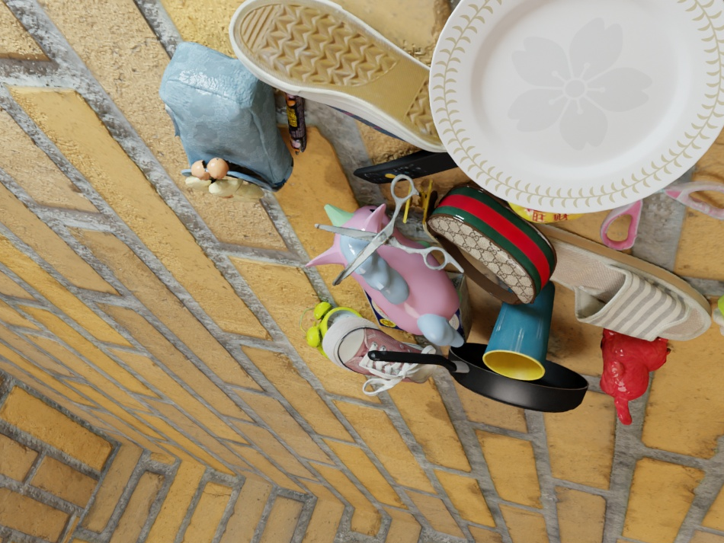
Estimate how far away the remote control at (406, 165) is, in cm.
76.2
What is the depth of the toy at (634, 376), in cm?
91.9
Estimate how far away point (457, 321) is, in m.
0.997
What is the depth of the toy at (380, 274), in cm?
84.6
